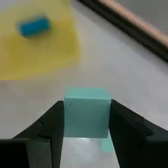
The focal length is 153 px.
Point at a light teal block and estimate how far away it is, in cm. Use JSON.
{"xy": [86, 112], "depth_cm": 10.0}
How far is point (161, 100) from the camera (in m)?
0.28
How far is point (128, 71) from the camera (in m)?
0.29
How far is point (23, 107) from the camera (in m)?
0.32
